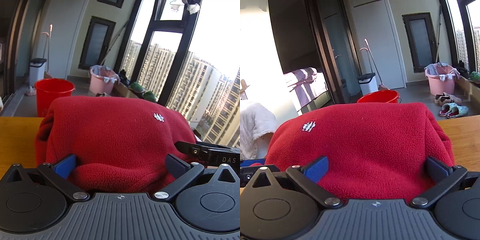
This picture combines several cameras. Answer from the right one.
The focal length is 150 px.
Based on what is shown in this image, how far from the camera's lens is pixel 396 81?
2.41 metres

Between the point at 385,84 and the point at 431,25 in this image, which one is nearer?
the point at 431,25

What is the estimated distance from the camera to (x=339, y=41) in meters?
2.17

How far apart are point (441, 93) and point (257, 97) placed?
6.158 ft

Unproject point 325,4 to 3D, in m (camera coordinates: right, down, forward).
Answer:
(-0.638, -1.892, 1.881)

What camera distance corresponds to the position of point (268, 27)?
0.67 meters

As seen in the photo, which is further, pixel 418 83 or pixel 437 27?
pixel 418 83

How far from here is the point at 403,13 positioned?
185.1 cm

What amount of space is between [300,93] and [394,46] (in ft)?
5.19

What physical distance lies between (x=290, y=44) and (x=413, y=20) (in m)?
1.84

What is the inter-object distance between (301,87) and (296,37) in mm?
693

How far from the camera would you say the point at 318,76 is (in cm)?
231.1

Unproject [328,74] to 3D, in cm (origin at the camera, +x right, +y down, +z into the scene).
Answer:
(-37.1, -50.7, 161.5)

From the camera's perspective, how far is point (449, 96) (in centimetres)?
141.4

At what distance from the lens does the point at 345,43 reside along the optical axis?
2184 millimetres

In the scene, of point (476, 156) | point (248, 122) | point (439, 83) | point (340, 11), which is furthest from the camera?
point (340, 11)

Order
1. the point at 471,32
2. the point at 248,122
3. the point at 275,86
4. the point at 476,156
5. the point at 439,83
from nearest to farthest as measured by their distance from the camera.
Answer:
1. the point at 476,156
2. the point at 248,122
3. the point at 275,86
4. the point at 471,32
5. the point at 439,83

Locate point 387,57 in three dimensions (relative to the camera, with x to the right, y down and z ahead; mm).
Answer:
(420, -1023, 2250)

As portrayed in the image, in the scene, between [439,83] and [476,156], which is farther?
[439,83]

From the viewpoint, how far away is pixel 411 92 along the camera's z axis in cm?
209.9

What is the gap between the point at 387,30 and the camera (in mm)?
2041

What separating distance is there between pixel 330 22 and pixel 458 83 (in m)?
2.17

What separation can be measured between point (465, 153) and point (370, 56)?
2.23m
